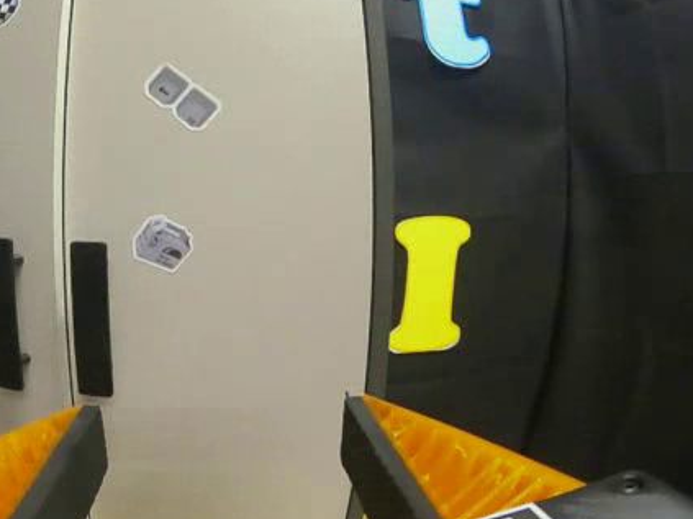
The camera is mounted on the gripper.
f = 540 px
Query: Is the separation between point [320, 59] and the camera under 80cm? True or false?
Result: True.
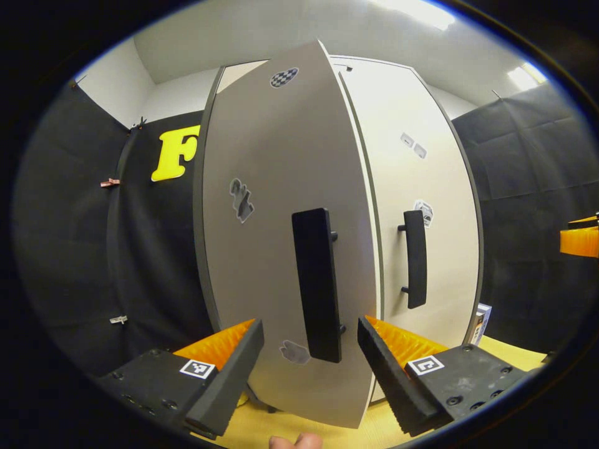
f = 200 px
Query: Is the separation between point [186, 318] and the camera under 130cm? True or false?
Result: True.
